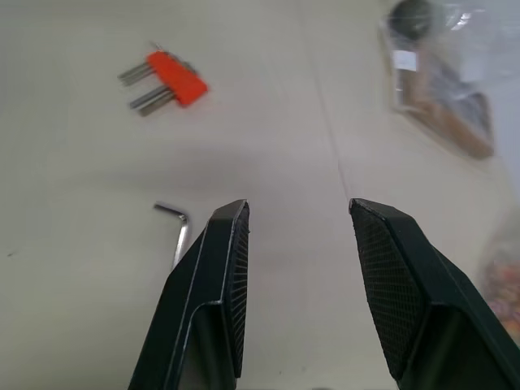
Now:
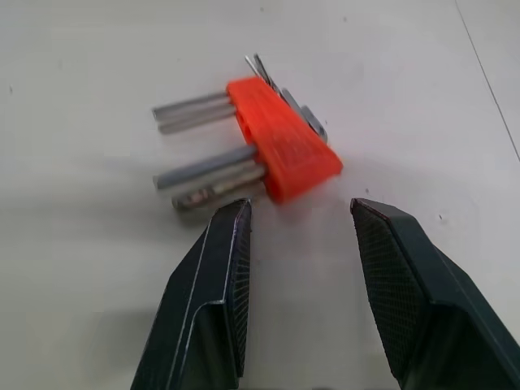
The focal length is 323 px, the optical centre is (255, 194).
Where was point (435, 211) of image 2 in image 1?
[243, 107]
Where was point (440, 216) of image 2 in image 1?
[245, 109]
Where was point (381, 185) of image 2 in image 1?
[216, 96]
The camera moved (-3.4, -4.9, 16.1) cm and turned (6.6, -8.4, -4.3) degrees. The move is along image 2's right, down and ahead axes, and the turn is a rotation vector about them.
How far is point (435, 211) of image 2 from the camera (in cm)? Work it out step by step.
Same point in image 1: (243, 107)
Lens distortion: small
With the camera's turn undone = (243, 107) rotated by (-6.6, 8.4, 4.3) degrees = (295, 147)
Parallax in x = 295 - 435 = -140 px
Pixels from centre = 295 - 255 = 40 px
Depth = (focal length * move right - pixels from centre * move ahead) / parallax = (323 * (-3.4) - 40 * 16.1) / (-140) = (-1098.2 - 644) / (-140) = -1742.2 / (-140) = 12.4 cm
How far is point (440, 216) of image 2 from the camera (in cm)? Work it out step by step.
Same point in image 1: (245, 109)
Lens distortion: small
With the camera's turn undone = (245, 109) rotated by (-6.6, 8.4, 4.3) degrees = (297, 149)
Parallax in x = 297 - 440 = -143 px
Pixels from centre = 297 - 255 = 42 px
Depth = (focal length * move right - pixels from centre * move ahead) / parallax = (323 * (-3.4) - 42 * 16.1) / (-143) = (-1098.2 - 676.2) / (-143) = -1774.4 / (-143) = 12.4 cm
